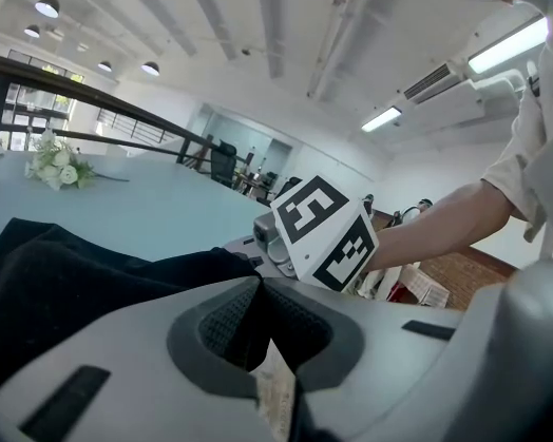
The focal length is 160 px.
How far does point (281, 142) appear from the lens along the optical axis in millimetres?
5220

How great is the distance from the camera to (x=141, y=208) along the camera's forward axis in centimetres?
33.2

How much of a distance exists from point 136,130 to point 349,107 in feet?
22.557

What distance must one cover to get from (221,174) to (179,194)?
5.038 ft

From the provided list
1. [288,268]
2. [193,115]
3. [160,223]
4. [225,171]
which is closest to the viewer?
[288,268]

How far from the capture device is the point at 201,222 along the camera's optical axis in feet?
1.494

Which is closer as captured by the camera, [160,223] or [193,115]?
[160,223]

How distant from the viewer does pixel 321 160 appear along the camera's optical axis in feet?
13.830

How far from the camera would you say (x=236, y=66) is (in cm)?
336.9

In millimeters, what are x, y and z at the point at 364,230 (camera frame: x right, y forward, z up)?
(67, 116, -8)

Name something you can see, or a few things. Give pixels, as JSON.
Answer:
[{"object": "pale label", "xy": [278, 396]}]

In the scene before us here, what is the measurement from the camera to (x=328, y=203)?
0.120 meters

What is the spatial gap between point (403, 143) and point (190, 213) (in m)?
4.955

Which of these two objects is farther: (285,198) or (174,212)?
(174,212)

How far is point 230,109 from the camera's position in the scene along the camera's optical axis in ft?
12.341

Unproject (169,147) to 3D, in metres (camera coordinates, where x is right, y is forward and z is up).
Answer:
(-2.179, 2.594, 1.473)

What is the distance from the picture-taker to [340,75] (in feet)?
7.988

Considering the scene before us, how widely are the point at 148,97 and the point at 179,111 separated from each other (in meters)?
1.624
